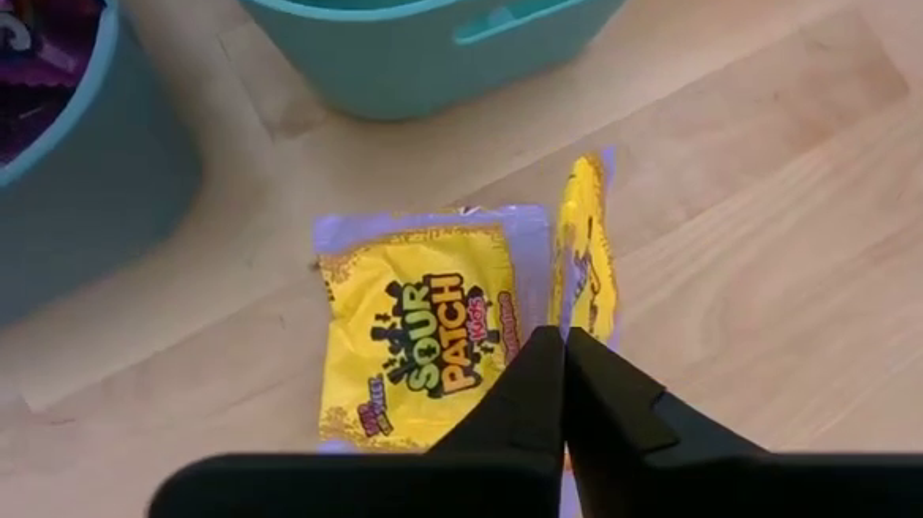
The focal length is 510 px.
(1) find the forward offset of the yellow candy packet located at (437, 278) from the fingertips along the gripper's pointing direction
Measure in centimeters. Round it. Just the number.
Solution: 6
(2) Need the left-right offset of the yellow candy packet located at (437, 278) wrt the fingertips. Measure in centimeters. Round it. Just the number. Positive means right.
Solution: -3
